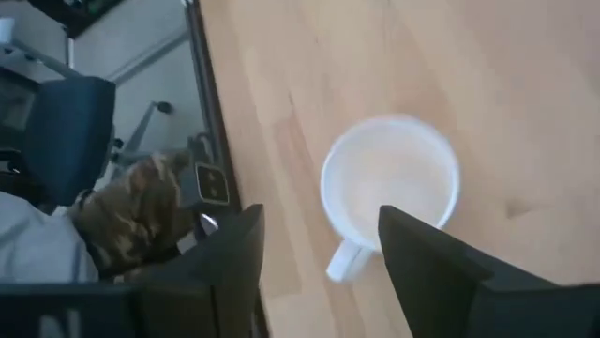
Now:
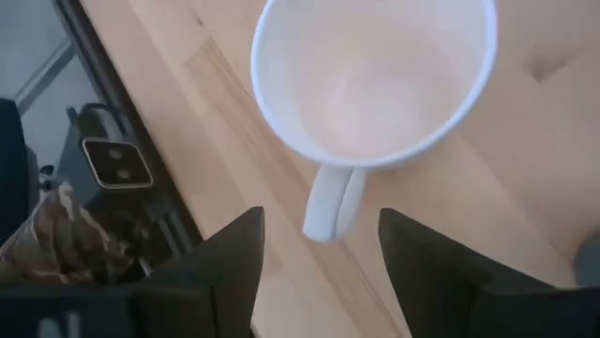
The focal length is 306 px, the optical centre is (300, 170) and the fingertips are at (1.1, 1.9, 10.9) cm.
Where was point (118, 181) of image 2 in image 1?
[210, 197]
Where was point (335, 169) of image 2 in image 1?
[352, 244]
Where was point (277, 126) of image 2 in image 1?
[327, 208]
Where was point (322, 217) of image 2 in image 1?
[339, 267]
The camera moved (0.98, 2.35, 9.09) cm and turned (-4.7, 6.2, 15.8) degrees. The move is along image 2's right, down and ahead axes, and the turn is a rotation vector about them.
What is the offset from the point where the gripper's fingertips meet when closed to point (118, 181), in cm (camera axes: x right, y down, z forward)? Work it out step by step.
Match in image 1: (210, 197)
Lens distortion: small
Without the rotation = (210, 197) rotated by (4.7, -6.2, -15.8) degrees = (182, 201)
Parallax in x = 182 − 118 = 64 px
Pixels from centre = 182 − 300 = -118 px
Depth = (focal length × move right − pixels from centre × move ahead) ÷ parallax = (306 × 0.98 − (-118) × 9.09) ÷ 64 = (299.88 − (-1072.62)) ÷ 64 = 1372.5 ÷ 64 = 21.4 cm
Right of the camera ≈ -12.9 cm
Down from the camera ≈ 0.8 cm
From the fingertips = (right, down, depth) − fingertips = (-12.9, 0.8, 21.4) − (1.1, 1.9, 10.9) = (-14.0, -1.1, 10.5) cm
Between the fingers? no
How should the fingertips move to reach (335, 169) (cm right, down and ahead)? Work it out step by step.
Match in image 1: (352, 244)
Lens distortion: small
Without the rotation = (352, 244) rotated by (4.7, -6.2, -15.8) degrees = (332, 205)
Parallax in y = 205 − 169 = 36 px
Pixels from centre = 205 − 170 = 35 px
Depth = (focal length × move down − pixels from centre × move ahead) ÷ parallax = (306 × 2.35 − 35 × 9.09) ÷ 36 = (719.1 − 318.15) ÷ 36 = 400.95 ÷ 36 = 11.1 cm
Right of the camera = (x − centre x) × depth ÷ focal length = (335 − 300) × 11.1 ÷ 306 = 1.3 cm
Down from the camera = (y − centre y) × depth ÷ focal length = (169 − 170) × 11.1 ÷ 306 = 0.0 cm
From the fingertips = (right, down, depth) − fingertips = (1.3, 0.0, 11.1) − (1.1, 1.9, 10.9) = (0.2, -1.9, 0.2) cm
Between the fingers? maybe
